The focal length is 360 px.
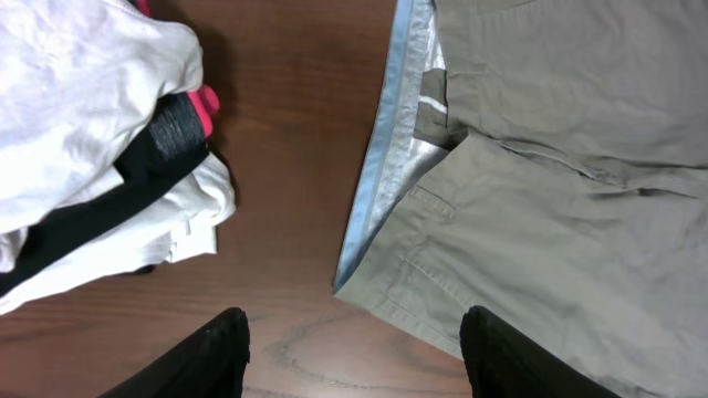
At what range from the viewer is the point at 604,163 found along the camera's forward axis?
1.328 feet

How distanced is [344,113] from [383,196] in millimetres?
96

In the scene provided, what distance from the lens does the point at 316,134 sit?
369mm

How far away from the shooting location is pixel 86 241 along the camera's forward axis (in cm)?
25.8

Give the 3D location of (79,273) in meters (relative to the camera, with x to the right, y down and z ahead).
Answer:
(-0.212, 0.057, 0.271)

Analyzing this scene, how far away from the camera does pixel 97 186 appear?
0.24 meters

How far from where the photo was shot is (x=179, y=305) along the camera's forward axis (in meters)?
0.33

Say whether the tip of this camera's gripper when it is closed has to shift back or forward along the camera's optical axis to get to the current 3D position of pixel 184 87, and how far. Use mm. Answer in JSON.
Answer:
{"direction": "forward", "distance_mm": 175}

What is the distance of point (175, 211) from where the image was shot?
0.29 metres

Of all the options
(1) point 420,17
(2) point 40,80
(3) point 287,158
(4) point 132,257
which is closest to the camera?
(2) point 40,80

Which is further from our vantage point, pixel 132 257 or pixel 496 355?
pixel 132 257

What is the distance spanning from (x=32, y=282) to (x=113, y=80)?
6.30 inches

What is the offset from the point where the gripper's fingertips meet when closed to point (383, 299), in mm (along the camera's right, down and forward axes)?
(26, 64, 254)

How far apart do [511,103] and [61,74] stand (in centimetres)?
40.3

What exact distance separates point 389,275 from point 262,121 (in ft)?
0.66

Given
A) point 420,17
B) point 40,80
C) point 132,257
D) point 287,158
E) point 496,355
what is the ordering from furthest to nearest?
point 420,17
point 287,158
point 132,257
point 40,80
point 496,355

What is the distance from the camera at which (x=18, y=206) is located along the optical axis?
20.4 centimetres

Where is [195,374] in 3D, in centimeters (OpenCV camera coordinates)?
(-3.0, 3.2, 6.5)

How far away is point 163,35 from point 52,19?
6.4 cm

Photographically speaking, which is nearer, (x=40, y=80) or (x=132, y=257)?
(x=40, y=80)

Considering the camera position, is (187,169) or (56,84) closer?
(56,84)

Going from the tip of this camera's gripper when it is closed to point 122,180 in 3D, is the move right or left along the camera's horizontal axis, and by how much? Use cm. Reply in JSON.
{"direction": "left", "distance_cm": 16.5}

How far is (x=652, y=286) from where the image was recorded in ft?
1.27

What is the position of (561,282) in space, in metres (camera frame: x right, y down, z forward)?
(0.214, 0.088, 0.375)

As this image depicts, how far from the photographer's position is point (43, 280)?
0.26 metres

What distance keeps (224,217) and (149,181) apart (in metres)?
0.07

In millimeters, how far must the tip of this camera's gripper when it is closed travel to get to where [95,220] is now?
248
